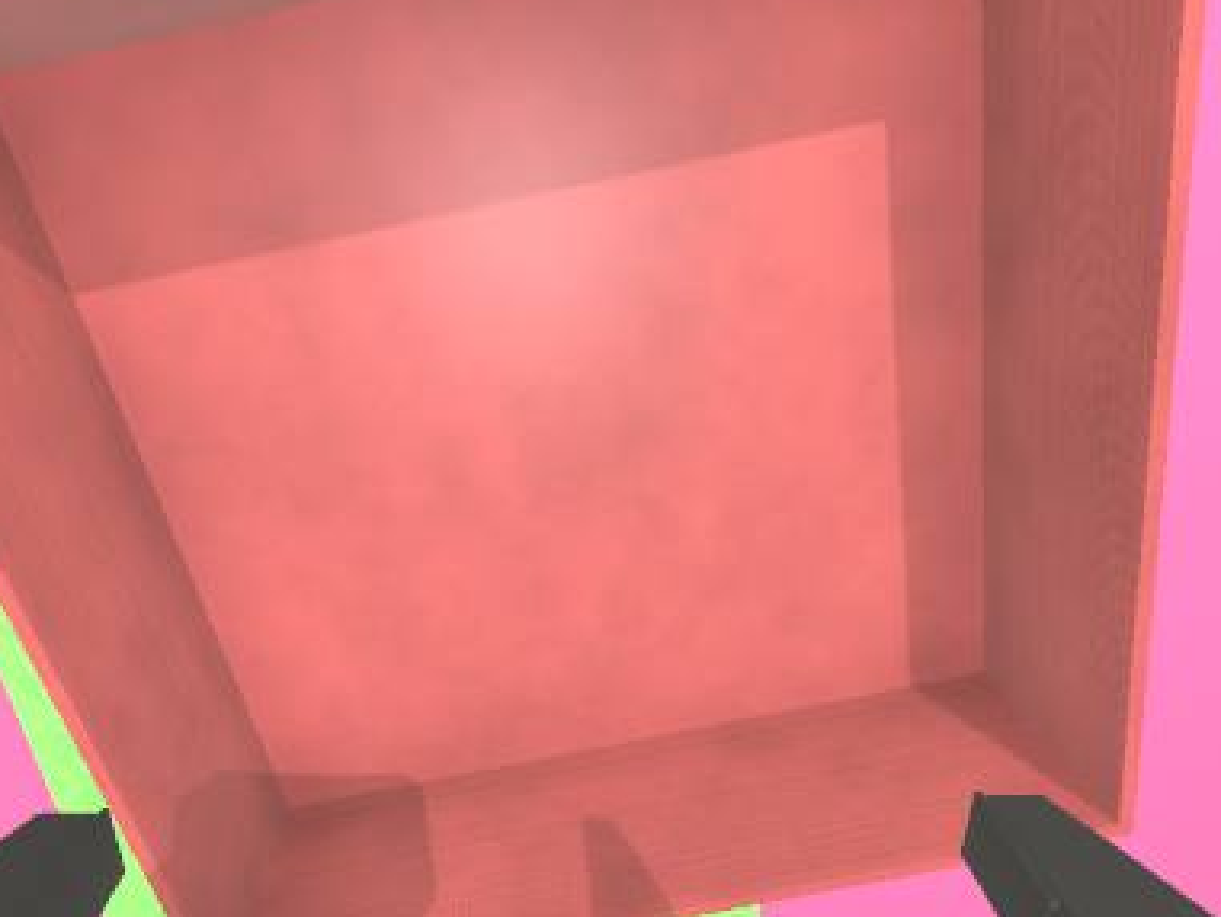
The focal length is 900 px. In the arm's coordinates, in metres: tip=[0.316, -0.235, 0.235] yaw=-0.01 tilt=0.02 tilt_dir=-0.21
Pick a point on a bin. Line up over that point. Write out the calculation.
Bin: pixel (527, 402)
Where the gripper would land: (531, 414)
Error right in the image: about -0.001 m
Error up in the image: about 0.004 m
Image right, in the arm's axes = (cos(yaw), sin(yaw)) = (cos(-0.01), sin(-0.01)) = (1.000, -0.010)
Image up, in the arm's axes = (-sin(yaw), cos(yaw)) = (0.010, 1.000)
Move = error right * image right + error up * image up = -0.001 * (1.000, -0.010) + 0.004 * (0.010, 1.000) = (-0.001, 0.004) m
Goal = tip + move = (0.316, -0.235) + (-0.001, 0.004) = (0.315, -0.231) m
Distance to move = sqrt((-0.001)^2 + 0.004^2) = 0.004 m
Lined up before moving (within 0.02 m)? 0.004 < 0.02, so yes
